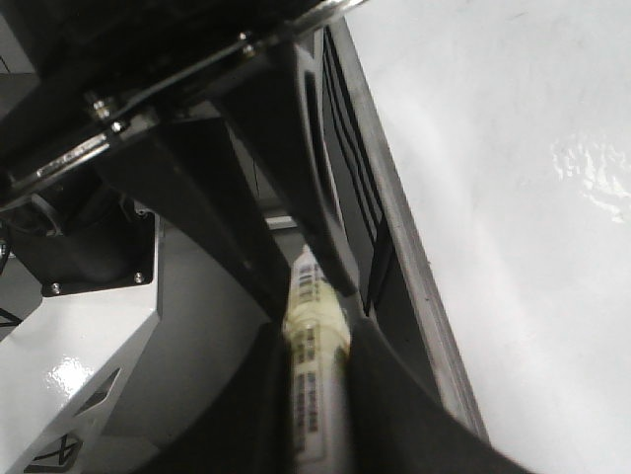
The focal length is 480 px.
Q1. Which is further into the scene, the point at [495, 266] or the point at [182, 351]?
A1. point at [182, 351]

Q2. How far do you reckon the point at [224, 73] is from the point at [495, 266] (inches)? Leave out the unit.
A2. 9.6

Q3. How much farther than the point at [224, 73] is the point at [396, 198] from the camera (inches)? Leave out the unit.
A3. 9.3

